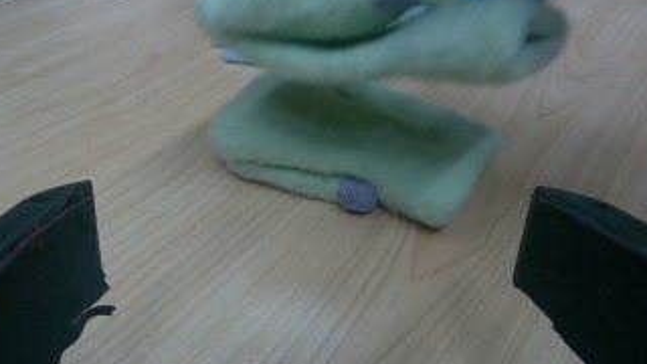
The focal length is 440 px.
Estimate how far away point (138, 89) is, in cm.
26.4
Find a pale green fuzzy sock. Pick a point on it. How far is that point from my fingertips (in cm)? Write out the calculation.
Where the fingertips would meet: pixel (304, 215), depth ≈ 11.4 cm
Pale green fuzzy sock: pixel (304, 136), depth ≈ 18.4 cm
Ahead = object depth − fingertip depth = 18.4 − 11.4 = 7.0 cm
Right of the fingertips ≈ 0.6 cm
Down from the fingertips ≈ -2.8 cm
Total distance = √(ahead² + right² + down²) = √(7.0² + 0.6² + (-2.8)²) = 7.6 cm
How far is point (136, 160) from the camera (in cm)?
21.1
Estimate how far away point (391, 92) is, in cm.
20.8
